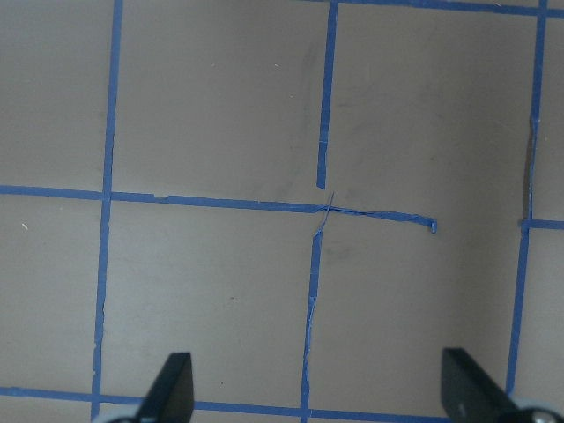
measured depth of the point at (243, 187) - 46.1 cm.
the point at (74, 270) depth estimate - 46.6 cm.
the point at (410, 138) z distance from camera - 45.6 cm.
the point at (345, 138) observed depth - 45.7 cm.
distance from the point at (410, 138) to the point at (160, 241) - 30.3 cm.
